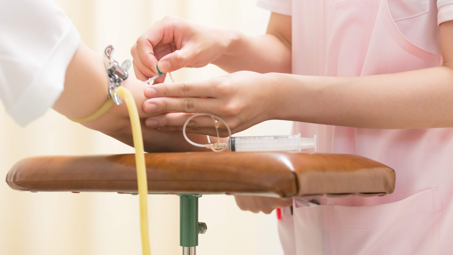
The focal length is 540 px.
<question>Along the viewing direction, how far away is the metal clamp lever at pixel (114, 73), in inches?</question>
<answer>28.2 in</answer>
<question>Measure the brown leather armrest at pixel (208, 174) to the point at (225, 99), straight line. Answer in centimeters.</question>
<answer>19.0 cm</answer>
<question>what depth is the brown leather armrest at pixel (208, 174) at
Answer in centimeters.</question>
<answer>57.3 cm</answer>
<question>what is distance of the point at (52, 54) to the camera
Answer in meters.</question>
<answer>0.580 m</answer>
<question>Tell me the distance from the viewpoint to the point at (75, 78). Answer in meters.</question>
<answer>0.649 m</answer>
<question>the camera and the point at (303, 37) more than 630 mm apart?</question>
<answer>Yes</answer>
